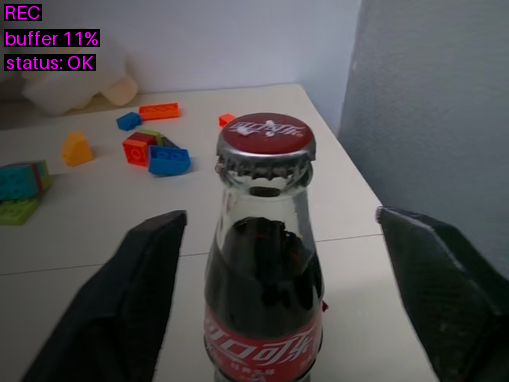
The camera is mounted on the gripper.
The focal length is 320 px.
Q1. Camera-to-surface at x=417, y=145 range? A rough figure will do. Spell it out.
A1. Eighteen inches.

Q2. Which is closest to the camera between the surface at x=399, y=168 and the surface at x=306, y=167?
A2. The surface at x=306, y=167.

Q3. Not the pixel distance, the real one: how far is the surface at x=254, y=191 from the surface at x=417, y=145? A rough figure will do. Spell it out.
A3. Seventeen inches.

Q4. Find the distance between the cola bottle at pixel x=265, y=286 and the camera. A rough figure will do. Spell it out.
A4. Four inches.

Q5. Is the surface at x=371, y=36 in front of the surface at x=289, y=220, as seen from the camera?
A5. No.

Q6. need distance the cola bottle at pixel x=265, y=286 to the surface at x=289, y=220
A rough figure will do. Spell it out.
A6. One inch.

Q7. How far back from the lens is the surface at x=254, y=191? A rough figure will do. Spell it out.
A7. Four inches.

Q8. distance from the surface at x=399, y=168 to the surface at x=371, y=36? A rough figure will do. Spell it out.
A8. Nine inches.

